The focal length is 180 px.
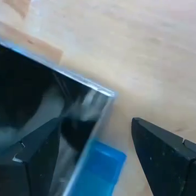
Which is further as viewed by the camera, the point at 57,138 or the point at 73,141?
the point at 73,141

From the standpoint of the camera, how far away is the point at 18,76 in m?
0.13

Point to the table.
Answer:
[171, 60]

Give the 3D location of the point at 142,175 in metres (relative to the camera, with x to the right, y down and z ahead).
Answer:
(0.027, 0.048, 0.112)

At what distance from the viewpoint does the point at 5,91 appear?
13.8 cm

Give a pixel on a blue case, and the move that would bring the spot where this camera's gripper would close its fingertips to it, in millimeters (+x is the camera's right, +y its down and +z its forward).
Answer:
(99, 162), offset (0, 24, 7)

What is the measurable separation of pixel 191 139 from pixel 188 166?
4.1 centimetres

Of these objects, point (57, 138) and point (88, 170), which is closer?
point (57, 138)

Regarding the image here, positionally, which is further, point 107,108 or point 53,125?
point 107,108

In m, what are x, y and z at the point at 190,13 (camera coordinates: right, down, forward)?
(0.049, -0.045, 0.098)

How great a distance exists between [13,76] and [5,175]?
0.11m

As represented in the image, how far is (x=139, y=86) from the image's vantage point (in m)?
0.11

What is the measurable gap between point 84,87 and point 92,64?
0.02 m

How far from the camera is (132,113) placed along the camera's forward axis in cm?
11.3

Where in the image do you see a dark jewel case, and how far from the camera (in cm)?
[18,103], 13.4 cm

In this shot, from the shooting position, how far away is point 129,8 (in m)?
0.11

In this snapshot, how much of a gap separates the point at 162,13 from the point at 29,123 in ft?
0.38

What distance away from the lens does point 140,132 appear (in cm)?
10.1

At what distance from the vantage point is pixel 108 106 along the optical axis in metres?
0.12

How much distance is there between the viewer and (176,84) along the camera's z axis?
0.336 ft
